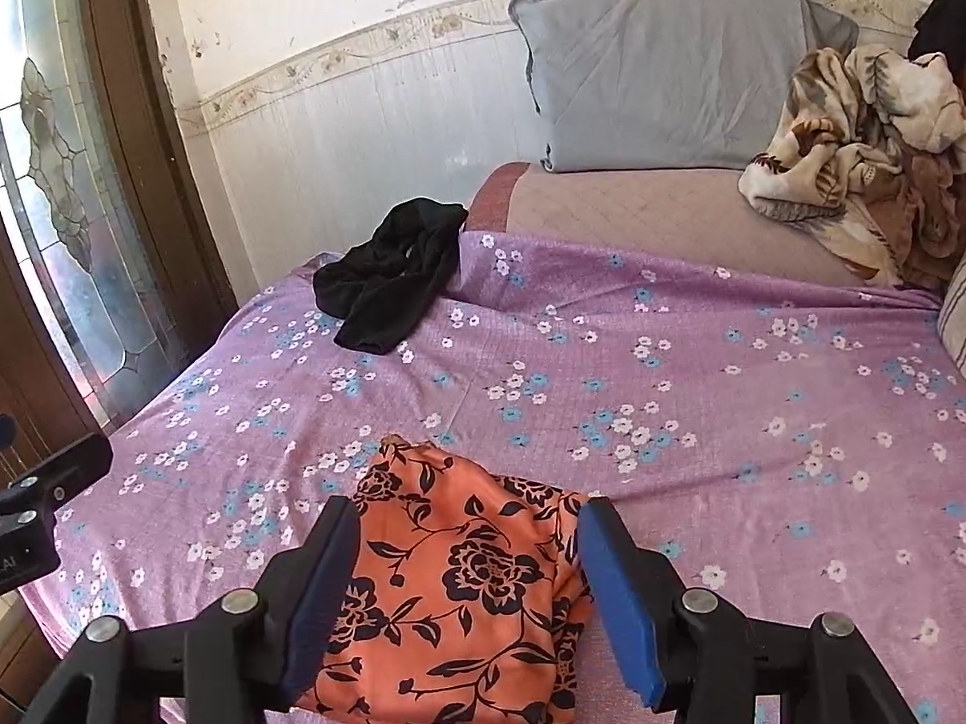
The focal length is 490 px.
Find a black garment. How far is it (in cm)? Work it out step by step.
Pixel: (382, 288)
Endpoints: (343, 319), (464, 220)
Span in the image = sqrt((464 - 343)^2 + (319 - 220)^2) = 156 px
Physical span ≈ 28.9 cm
Distance from the camera = focal length * physical span / span in the image = 490 * 28.9 / 156 = 90.8 cm
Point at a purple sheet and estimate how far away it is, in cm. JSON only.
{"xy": [796, 440], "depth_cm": 44.2}
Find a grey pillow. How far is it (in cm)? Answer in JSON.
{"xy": [649, 74], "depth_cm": 70.8}
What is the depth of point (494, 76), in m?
0.908
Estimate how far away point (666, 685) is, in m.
0.063
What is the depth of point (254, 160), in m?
1.214
